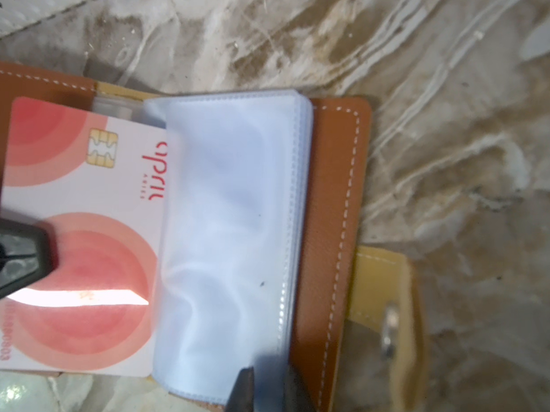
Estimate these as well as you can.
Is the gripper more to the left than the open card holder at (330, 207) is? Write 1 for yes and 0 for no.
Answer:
1
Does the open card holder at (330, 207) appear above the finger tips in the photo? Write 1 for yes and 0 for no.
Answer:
1
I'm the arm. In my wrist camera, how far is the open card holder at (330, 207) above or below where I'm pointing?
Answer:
48 mm up
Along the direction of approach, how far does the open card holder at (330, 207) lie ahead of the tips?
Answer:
20 mm
